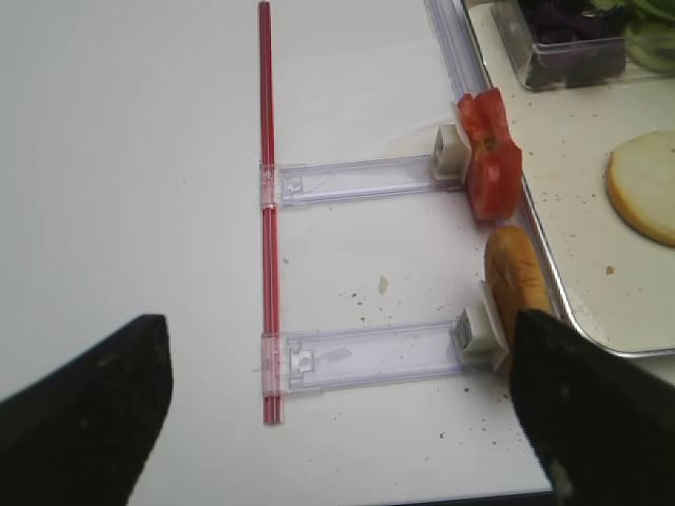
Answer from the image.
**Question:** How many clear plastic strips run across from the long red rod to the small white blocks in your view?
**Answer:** Two strips

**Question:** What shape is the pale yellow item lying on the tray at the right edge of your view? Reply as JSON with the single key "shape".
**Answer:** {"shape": "round"}

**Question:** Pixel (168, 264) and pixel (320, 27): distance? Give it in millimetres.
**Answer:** I'd say 255 millimetres.

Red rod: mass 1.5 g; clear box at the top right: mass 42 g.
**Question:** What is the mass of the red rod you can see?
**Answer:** 1.5 g

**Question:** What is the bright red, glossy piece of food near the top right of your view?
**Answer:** It looks like a piece of tomato.

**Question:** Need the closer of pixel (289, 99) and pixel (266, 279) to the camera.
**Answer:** I'd say pixel (266, 279).

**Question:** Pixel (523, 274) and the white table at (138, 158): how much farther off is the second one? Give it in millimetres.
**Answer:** Looks like 141 millimetres.

